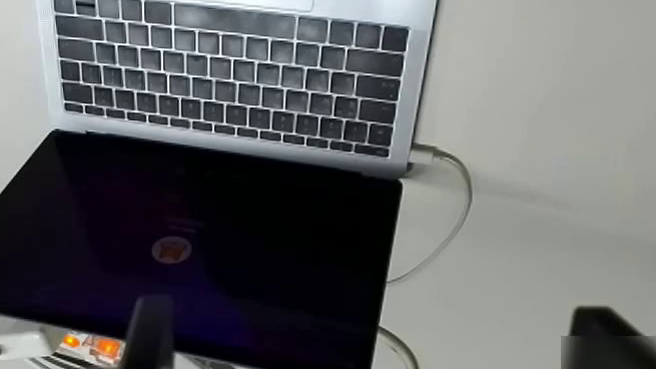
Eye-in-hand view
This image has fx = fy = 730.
Question: How much distance separates the camera from the desk at column 603, row 83? Give it in cm. A rough figure will do. Don't use digits.
Answer: Fifty-five centimetres

Question: Which is nearest the camera out of the surface at column 298, row 121 and the surface at column 237, row 342?
Answer: The surface at column 237, row 342

Question: What's the range from the camera to the MacBook at column 232, row 118? Give it in cm. A rough figure will do. Don't use digits.
Answer: Fifty-nine centimetres

